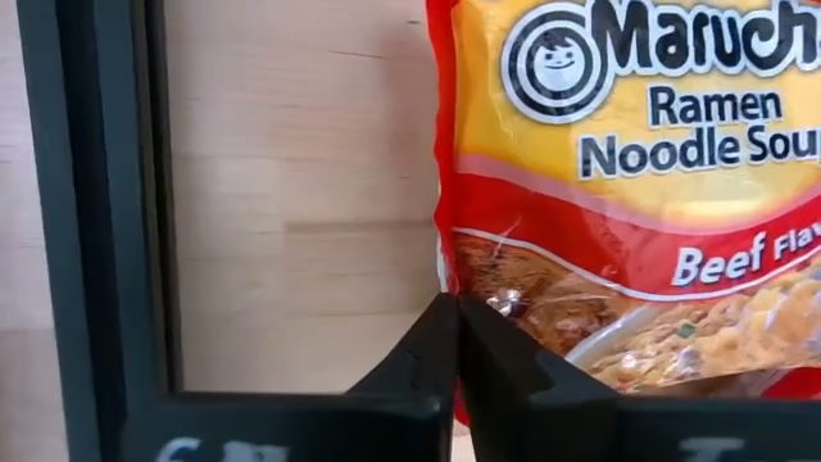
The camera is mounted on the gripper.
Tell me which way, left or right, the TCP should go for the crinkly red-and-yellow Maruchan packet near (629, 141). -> right
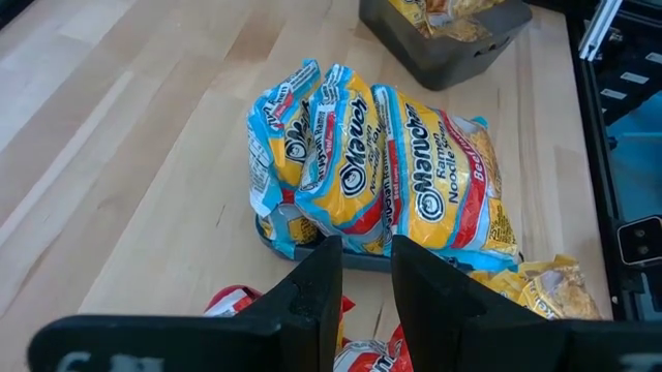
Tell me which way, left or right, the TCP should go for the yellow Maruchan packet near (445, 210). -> right
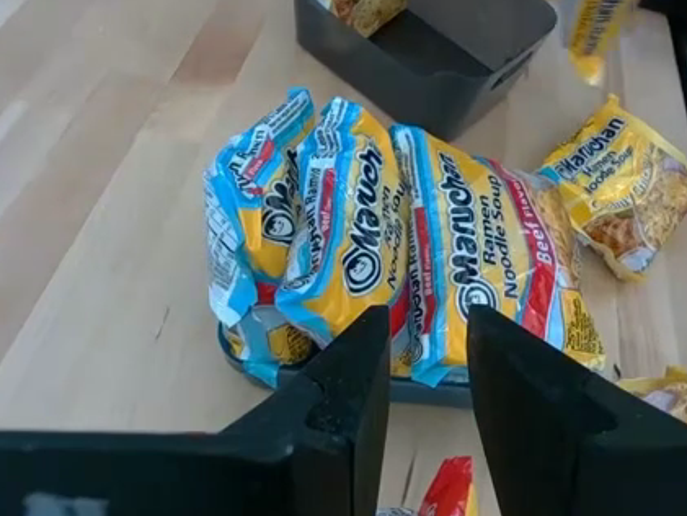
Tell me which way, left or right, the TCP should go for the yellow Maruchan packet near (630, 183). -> right
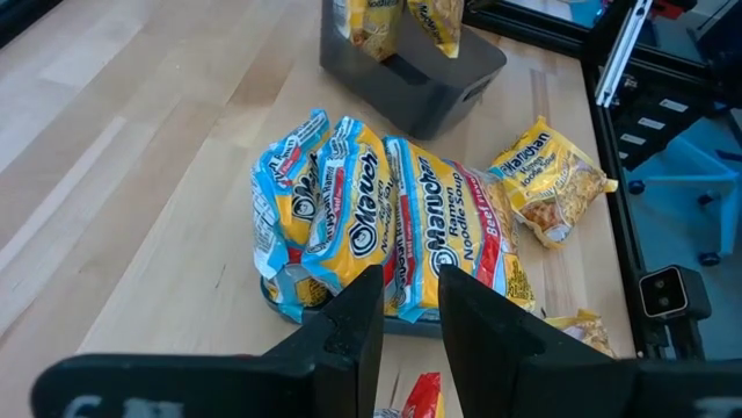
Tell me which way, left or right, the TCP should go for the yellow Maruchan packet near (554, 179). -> right
